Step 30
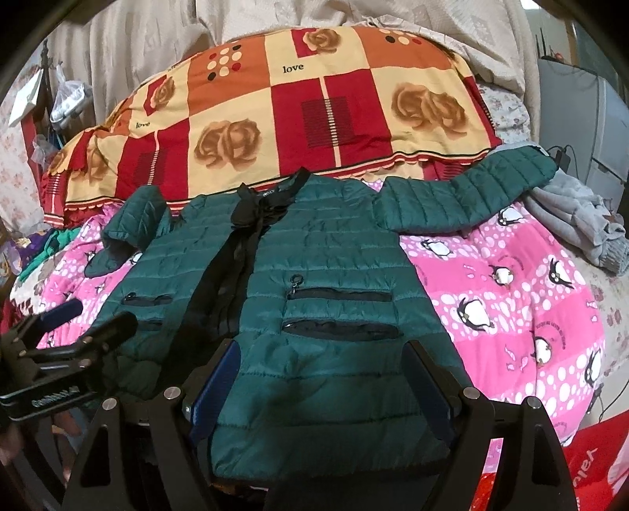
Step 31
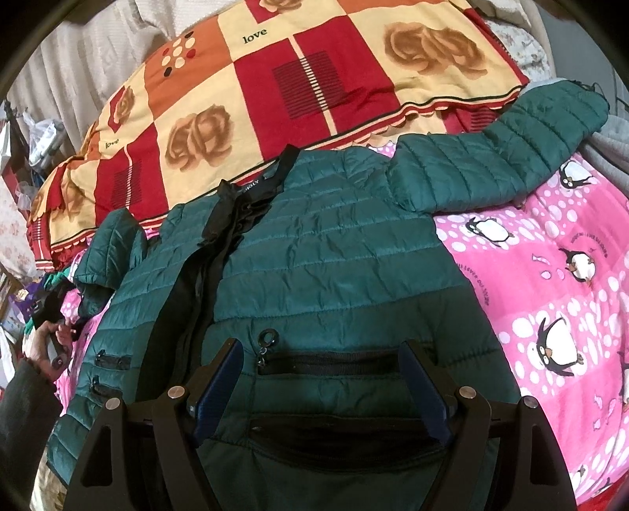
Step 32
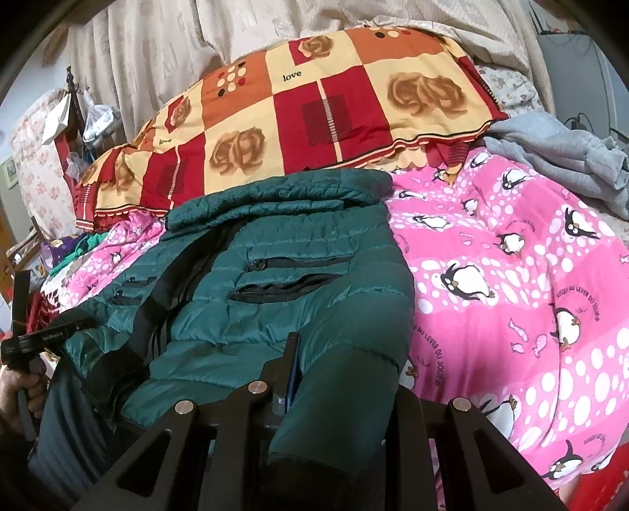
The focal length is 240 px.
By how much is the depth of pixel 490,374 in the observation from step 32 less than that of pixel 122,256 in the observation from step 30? 26.6 cm
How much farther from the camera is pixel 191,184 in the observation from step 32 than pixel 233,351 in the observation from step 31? 55.1 cm
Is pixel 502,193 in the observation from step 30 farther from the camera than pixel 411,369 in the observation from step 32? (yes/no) yes
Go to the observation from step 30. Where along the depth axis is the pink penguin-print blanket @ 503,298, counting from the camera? 26.2 cm
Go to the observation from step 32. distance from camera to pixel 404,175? 47.3 cm
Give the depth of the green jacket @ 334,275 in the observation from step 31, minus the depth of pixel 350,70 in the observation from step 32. -27.7 cm
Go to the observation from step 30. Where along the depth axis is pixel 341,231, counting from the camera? 36.2 cm
